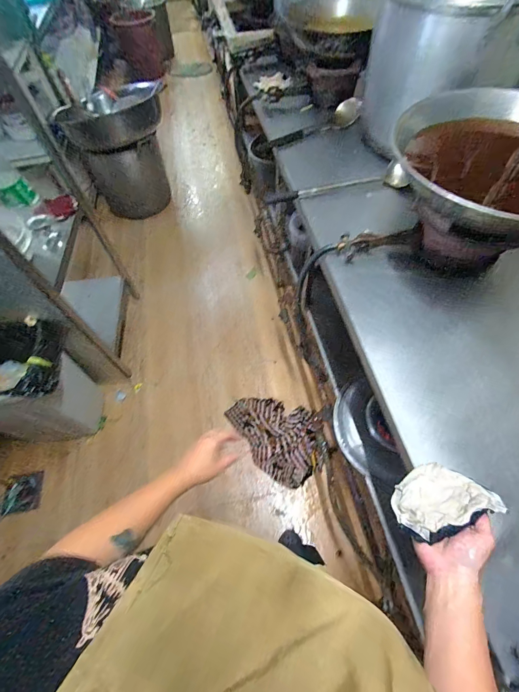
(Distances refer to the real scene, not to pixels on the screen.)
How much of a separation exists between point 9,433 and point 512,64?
2083mm

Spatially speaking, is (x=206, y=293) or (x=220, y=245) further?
(x=220, y=245)

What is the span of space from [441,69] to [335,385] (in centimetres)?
98.9

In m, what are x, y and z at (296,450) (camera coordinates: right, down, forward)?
(0.164, 0.459, 1.374)

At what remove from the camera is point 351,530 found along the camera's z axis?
122.2 centimetres

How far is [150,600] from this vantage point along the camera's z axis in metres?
0.208

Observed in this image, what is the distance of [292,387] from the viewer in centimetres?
154.9

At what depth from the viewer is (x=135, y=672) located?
0.174 meters

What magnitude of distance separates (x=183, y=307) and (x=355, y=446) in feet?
4.195

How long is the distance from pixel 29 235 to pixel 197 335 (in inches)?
34.60

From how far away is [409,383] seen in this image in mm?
696

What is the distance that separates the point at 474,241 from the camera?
745 mm

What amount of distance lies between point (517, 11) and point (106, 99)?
2145mm

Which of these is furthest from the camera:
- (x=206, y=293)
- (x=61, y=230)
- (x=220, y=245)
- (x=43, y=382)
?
(x=220, y=245)

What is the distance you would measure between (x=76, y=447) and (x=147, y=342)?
60.0cm

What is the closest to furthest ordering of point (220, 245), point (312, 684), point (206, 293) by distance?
1. point (312, 684)
2. point (206, 293)
3. point (220, 245)

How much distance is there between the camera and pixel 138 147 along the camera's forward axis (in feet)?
6.629

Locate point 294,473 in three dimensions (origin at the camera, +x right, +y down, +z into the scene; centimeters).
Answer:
(14.9, 54.8, 134.9)

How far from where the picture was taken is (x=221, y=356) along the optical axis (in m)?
1.684

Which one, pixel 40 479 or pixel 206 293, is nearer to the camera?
pixel 40 479

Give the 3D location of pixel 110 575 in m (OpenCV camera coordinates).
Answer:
(-0.102, 0.157, 0.213)

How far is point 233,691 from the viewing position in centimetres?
17.8

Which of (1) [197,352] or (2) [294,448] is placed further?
(1) [197,352]
